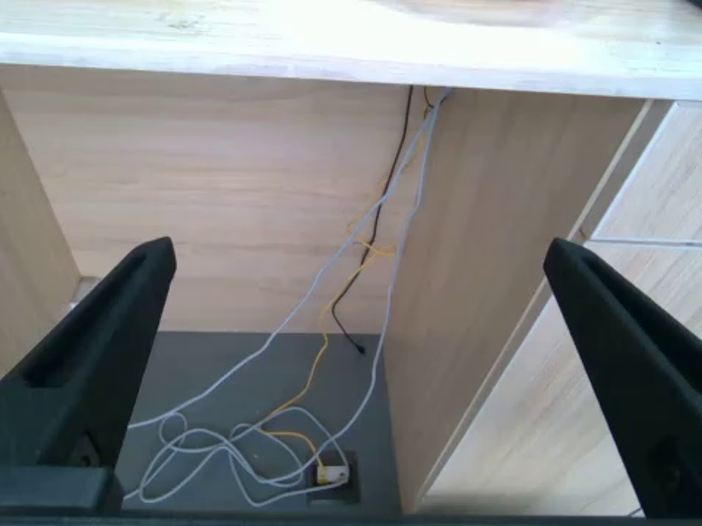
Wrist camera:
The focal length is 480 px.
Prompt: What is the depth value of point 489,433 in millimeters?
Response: 715

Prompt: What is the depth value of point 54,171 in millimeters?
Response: 945

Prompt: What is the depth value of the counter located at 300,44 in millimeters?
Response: 306

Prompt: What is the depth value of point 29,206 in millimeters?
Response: 917

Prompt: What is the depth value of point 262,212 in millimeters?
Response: 1037

